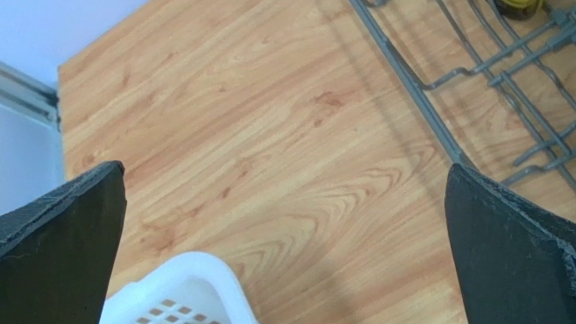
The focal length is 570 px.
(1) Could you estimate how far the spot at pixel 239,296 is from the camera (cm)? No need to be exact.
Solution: About 31 cm.
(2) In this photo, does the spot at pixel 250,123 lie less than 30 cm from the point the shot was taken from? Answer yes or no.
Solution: No.
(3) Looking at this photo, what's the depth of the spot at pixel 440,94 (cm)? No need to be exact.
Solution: About 40 cm.
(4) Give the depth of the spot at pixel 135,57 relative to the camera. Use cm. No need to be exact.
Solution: About 59 cm.
